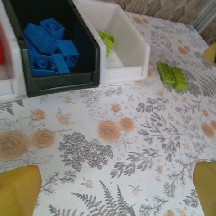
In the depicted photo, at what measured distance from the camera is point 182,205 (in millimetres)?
280

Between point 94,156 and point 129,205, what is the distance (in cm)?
8.7

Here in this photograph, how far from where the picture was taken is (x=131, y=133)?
319 millimetres

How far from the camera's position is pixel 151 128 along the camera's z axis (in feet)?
1.127

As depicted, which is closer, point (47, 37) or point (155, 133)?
point (47, 37)

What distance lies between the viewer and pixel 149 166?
296 millimetres

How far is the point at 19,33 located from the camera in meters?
0.236

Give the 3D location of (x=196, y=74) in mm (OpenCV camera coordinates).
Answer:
(276, -105, 536)

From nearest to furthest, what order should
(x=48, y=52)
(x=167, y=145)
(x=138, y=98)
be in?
(x=48, y=52) < (x=167, y=145) < (x=138, y=98)

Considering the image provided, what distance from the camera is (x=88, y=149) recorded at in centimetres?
27.1

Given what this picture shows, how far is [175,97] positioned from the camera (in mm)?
428

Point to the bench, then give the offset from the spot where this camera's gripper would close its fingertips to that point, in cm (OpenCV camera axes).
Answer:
(103, 171), offset (-1.2, 6.0, 16.8)

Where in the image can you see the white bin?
(125, 58)

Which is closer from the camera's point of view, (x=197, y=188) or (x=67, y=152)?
(x=197, y=188)

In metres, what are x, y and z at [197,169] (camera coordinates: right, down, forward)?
(0.046, 0.032, 0.088)

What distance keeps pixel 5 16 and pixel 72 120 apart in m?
0.174

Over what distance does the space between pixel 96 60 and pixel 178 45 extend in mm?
430

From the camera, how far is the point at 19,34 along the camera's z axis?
23.5cm

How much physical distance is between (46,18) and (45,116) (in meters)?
0.196
